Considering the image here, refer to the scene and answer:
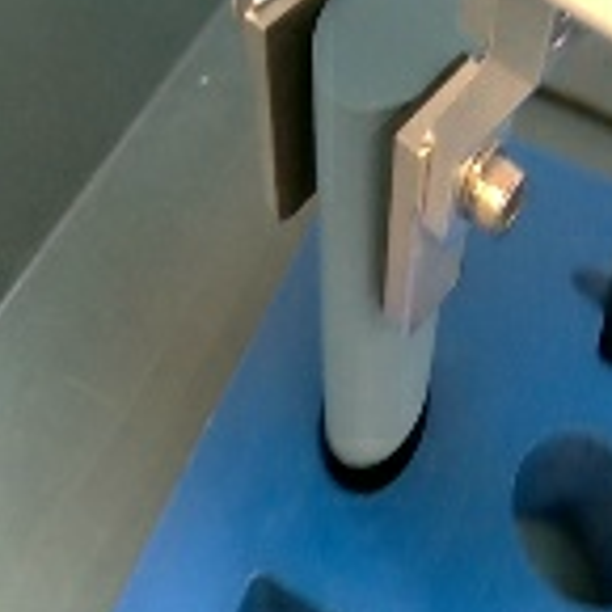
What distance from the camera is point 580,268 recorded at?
0.749 ft

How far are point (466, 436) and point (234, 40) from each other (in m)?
0.236

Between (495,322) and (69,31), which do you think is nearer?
(495,322)

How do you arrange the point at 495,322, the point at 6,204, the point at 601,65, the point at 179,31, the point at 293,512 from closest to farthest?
the point at 293,512 < the point at 495,322 < the point at 6,204 < the point at 601,65 < the point at 179,31

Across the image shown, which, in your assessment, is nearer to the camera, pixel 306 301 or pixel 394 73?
pixel 394 73

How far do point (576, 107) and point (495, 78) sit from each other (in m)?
0.260

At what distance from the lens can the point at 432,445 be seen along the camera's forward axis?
0.645 ft

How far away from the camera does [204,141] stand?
331 millimetres

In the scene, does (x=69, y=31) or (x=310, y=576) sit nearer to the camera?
(x=310, y=576)

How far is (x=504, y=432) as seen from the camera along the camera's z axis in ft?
0.651

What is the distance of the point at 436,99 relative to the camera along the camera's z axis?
11.4cm

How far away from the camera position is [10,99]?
0.913 feet

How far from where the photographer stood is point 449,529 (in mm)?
184

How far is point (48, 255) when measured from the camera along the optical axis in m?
0.298

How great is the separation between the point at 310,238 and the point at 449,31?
0.116m

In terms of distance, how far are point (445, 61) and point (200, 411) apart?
6.57 inches

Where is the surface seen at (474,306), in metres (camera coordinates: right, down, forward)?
(0.057, 0.000, 0.221)

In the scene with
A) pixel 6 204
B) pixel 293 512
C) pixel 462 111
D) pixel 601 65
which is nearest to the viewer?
pixel 462 111

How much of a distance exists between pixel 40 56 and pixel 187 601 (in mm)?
196

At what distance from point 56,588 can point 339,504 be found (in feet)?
0.359

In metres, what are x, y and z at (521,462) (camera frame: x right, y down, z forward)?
(0.065, 0.035, 0.194)

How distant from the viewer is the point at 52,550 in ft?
0.768

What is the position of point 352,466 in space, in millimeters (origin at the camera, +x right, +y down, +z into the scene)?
(14, 36, 196)
